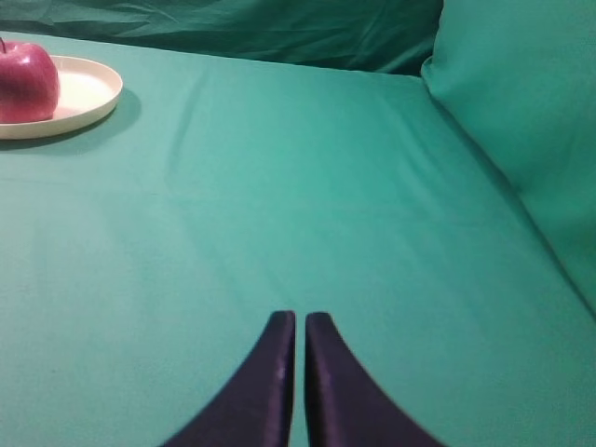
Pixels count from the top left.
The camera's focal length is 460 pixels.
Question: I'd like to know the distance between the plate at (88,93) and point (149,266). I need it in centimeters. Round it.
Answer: 30 centimetres

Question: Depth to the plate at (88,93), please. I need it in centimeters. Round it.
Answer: 53 centimetres

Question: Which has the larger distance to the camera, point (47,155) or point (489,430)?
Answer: Point (47,155)

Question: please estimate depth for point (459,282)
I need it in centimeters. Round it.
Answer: 34 centimetres

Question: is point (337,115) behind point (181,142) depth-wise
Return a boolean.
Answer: True

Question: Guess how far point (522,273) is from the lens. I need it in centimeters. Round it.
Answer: 36 centimetres

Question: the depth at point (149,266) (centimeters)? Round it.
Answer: 32 centimetres

